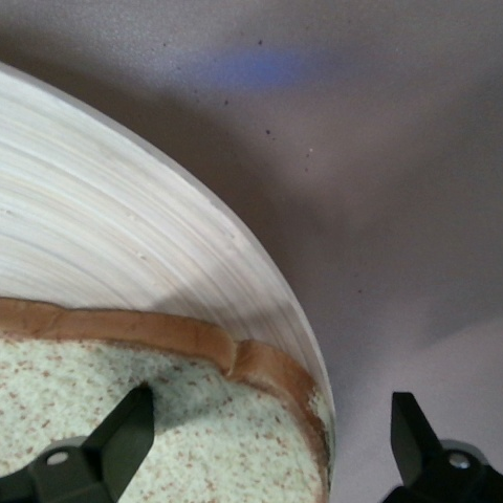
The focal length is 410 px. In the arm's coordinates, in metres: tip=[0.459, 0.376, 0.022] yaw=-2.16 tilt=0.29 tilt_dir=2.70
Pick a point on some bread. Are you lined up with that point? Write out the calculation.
Bread: pixel (242, 429)
Going straight down, the gripper lands at: (275, 400)
Gap right in the picture: about -0.012 m
Gap up in the picture: about 0.007 m, after correcting for the viewing angle (in raw pixels, the point is below the landing spot)
Picture right, in the arm's axes = (cos(yaw), sin(yaw)) = (cos(-2.16), sin(-2.16)) = (-0.556, -0.831)
Picture up, in the arm's axes = (-sin(yaw), cos(yaw)) = (0.831, -0.556)
Move = gap right * picture right + gap up * picture up = -0.012 * (-0.556, -0.831) + 0.007 * (0.831, -0.556) = (0.012, 0.006) m
Goal = tip + move = (0.459, 0.376) + (0.012, 0.006) = (0.471, 0.382) m
Distance to move = sqrt(0.012^2 + 0.006^2) = 0.013 m
Lined up (within 0.02 m)? 0.013 < 0.02, so yes
